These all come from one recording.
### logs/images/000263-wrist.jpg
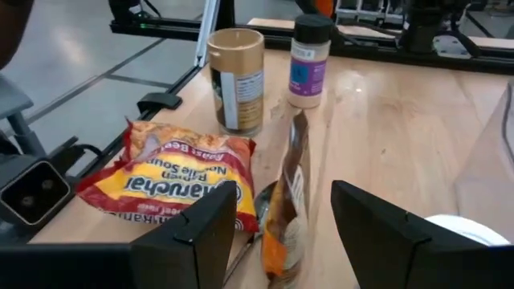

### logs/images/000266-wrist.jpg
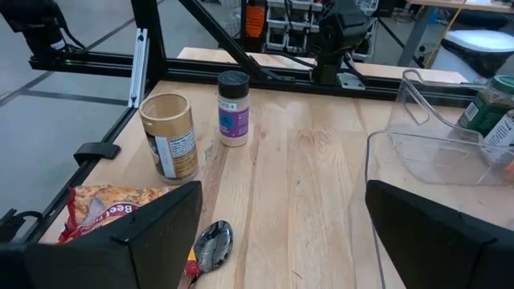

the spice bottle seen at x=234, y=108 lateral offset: 0.046 m left
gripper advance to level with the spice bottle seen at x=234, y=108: 0.267 m
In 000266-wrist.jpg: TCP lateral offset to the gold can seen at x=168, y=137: 0.115 m left
